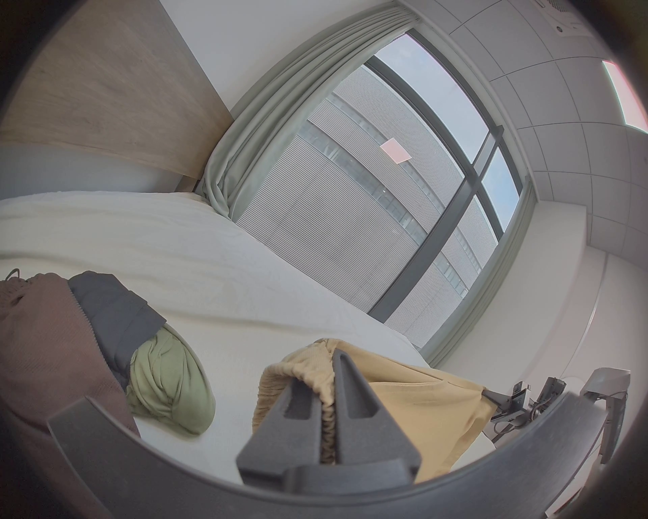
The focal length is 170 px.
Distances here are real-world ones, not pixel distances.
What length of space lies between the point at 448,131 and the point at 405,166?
590mm

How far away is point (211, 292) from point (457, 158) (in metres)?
1.990

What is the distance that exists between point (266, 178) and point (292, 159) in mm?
204

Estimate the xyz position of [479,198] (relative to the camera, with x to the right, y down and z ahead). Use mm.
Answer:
(1546, -607, 1324)

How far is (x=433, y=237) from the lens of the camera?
52.83 inches

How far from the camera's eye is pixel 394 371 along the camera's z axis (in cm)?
9.3

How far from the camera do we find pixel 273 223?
43.18 inches

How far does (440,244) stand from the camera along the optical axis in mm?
1282

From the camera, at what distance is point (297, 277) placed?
937mm

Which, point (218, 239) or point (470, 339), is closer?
point (218, 239)

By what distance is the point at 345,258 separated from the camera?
1.272 meters

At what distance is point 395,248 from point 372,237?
23.9 cm

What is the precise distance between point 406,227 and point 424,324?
96.2cm

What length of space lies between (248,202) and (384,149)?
1.011 metres

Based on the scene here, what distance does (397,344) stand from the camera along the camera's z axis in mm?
1050

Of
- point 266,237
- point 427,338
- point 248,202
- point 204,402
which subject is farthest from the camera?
point 427,338

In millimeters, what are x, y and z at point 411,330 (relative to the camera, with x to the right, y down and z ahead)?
(820, 662, 1473)

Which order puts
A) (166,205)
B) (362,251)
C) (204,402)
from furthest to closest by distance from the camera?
(362,251) > (166,205) > (204,402)

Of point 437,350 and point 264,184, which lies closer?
point 264,184

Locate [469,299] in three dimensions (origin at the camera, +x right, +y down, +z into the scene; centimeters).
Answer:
(144.3, 39.4, 139.9)

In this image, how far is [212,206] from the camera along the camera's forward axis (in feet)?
2.742

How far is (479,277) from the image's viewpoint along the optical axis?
1.423 meters

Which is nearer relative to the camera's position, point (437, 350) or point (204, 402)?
point (204, 402)
